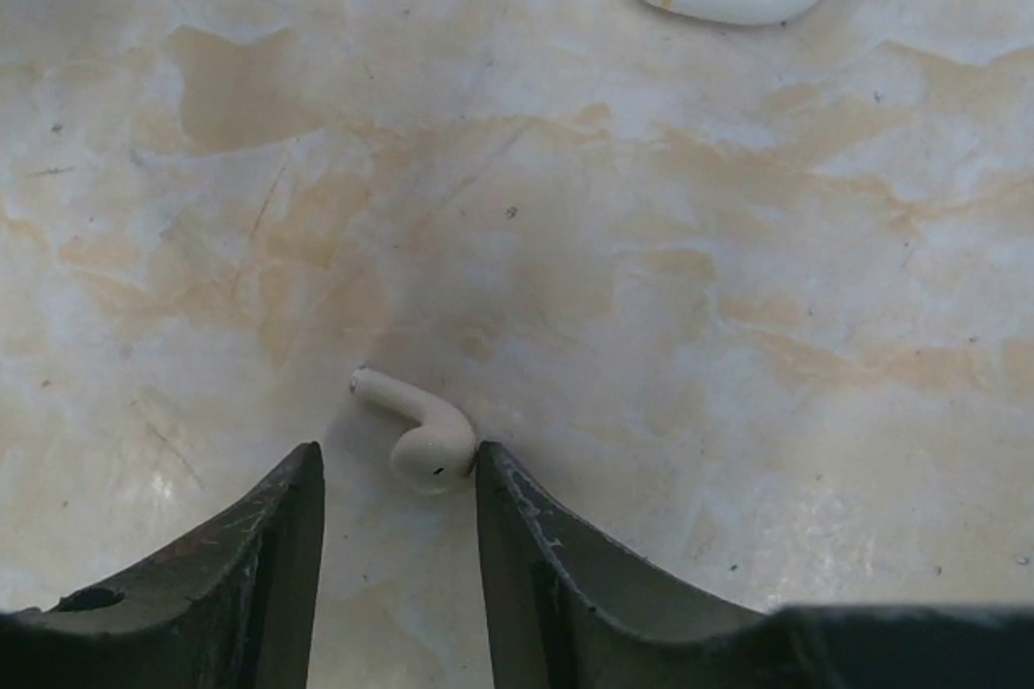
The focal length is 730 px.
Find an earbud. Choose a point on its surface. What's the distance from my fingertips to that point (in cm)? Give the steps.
Where the fingertips would meet: at (401, 459), depth ≈ 14.9 cm
Earbud: at (432, 455), depth ≈ 15.3 cm
Ahead = object depth - fingertip depth = 15.3 - 14.9 = 0.4 cm
Right of the fingertips ≈ 0.6 cm
Down from the fingertips ≈ 0.0 cm
Total distance = √(ahead² + right² + down²) = √(0.4² + 0.6² + 0.0²) = 0.7 cm
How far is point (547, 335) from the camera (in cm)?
15.1
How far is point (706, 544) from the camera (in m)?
0.14
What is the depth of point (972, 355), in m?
0.14
